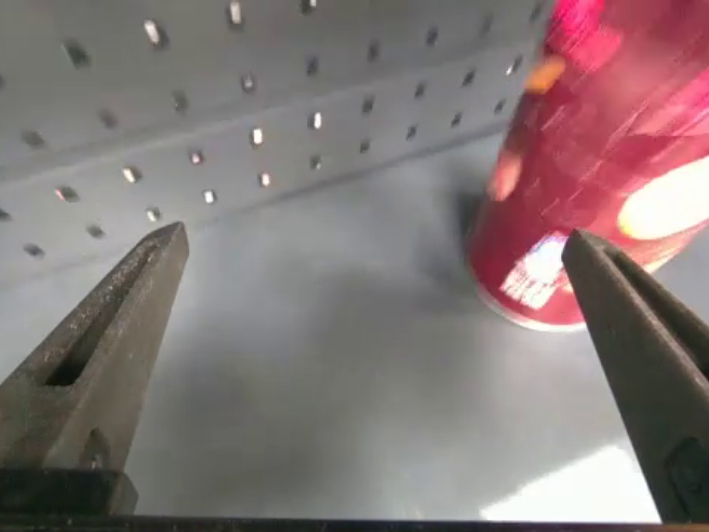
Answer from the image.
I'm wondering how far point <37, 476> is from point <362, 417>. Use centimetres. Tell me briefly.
I'd say 12.6 centimeters.
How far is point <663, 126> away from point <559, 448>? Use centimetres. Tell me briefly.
Somewhere around 11.8 centimeters.
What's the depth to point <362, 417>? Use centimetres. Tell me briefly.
Roughly 17.7 centimeters.
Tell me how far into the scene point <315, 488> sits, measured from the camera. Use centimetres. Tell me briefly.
Close to 16.2 centimeters.
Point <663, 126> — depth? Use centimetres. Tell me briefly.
It's 11.2 centimeters away.
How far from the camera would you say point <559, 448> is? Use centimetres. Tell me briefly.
Roughly 17.8 centimeters.
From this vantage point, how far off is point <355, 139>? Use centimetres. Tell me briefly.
That's 21.8 centimeters.
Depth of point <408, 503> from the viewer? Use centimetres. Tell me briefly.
Close to 16.2 centimeters.
